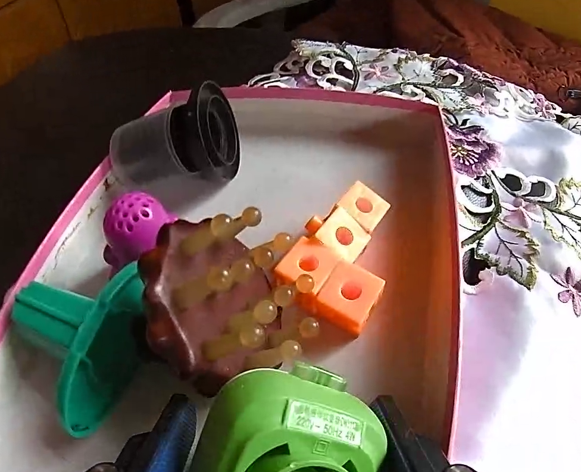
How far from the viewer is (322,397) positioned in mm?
84

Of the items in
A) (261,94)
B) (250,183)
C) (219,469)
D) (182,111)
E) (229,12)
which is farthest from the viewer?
(229,12)

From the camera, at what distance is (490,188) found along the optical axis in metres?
0.207

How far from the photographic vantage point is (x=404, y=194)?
0.191m

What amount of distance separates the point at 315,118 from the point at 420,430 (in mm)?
190

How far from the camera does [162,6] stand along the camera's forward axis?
3.002ft

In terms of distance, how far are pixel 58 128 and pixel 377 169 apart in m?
0.316

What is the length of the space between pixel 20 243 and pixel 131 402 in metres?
0.162

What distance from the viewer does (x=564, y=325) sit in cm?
13.9

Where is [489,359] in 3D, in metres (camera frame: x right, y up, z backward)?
(0.087, -0.050, -0.135)

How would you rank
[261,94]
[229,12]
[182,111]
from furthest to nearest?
[229,12] > [261,94] > [182,111]

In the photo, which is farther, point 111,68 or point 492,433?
point 111,68

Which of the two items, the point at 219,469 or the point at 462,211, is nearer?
the point at 219,469

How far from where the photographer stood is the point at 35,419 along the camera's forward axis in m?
0.122

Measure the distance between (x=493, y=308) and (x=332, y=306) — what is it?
8.4 centimetres

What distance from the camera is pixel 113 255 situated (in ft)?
0.481

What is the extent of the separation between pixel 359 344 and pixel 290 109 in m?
0.158

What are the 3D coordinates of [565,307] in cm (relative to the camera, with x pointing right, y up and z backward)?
(13.9, -2.8, -14.5)

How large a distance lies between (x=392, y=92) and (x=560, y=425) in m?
0.254

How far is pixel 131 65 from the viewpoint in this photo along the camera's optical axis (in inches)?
15.57

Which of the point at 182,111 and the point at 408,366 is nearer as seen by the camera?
the point at 408,366

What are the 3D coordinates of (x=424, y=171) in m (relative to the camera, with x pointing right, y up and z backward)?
(0.077, 0.040, -0.202)

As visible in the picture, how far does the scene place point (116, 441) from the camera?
11.6cm
